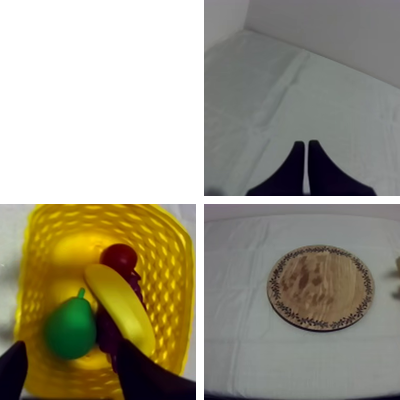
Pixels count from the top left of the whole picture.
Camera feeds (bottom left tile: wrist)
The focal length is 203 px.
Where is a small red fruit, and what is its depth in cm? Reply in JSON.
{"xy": [118, 255], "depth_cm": 24.0}
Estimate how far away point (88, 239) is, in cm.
27.3
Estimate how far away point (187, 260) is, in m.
0.201
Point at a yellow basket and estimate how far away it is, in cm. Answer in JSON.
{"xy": [183, 282], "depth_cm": 20.9}
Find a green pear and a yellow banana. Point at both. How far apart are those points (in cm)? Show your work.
Green pear: pixel (69, 329), depth ≈ 20.9 cm
Yellow banana: pixel (121, 311), depth ≈ 20.3 cm
Offset across the image ≈ 5.6 cm
Depth offset = 20.9 - 20.3 = 0.6 cm
Distance = √(offset across the image² + depth offset²) = √(5.6² + 0.6²) = 5.6 cm
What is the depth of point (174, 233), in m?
0.203
